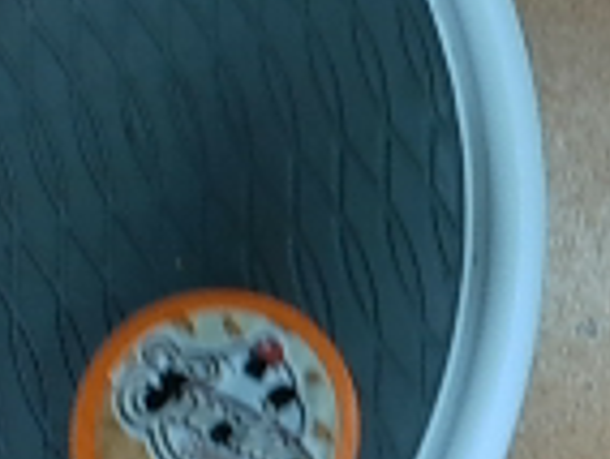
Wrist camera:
Pick the farther one: the surface at (607, 160) or the surface at (423, 298).
Options: the surface at (607, 160) | the surface at (423, 298)
the surface at (607, 160)
What's the depth to the surface at (139, 27)?
Options: 46.5 centimetres | 27.7 centimetres
27.7 centimetres
Which is at less depth: the surface at (564, 27) or the surface at (418, 383)?
Options: the surface at (564, 27) | the surface at (418, 383)
the surface at (418, 383)
Has the surface at (191, 126) got more than 10 centimetres of space between it and the camera?
Options: No | Yes
Yes
